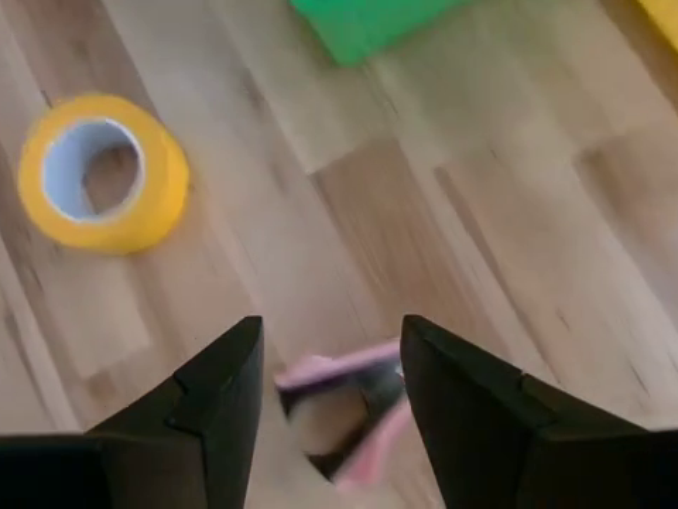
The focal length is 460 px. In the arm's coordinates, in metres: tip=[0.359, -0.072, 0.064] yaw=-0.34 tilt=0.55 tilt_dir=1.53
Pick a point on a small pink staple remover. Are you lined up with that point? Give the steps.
Small pink staple remover: pixel (338, 405)
Spot straight below the gripper: (356, 332)
Gap right in the picture: about -0.007 m
Gap up in the picture: about -0.026 m
Picture right, in the arm's axes = (cos(yaw), sin(yaw)) = (cos(-0.34), sin(-0.34)) = (0.943, -0.333)
Picture up, in the arm's axes = (-sin(yaw), cos(yaw)) = (0.333, 0.943)
Move = gap right * picture right + gap up * picture up = -0.007 * (0.943, -0.333) + (-0.026) * (0.333, 0.943) = (-0.015, -0.022) m
Target = tip + move = (0.359, -0.072) + (-0.015, -0.022) = (0.344, -0.094) m
Distance to move = sqrt((-0.015)^2 + (-0.022)^2) = 0.027 m
Lined up (within 0.02 m)? 0.027 >= 0.02, so no
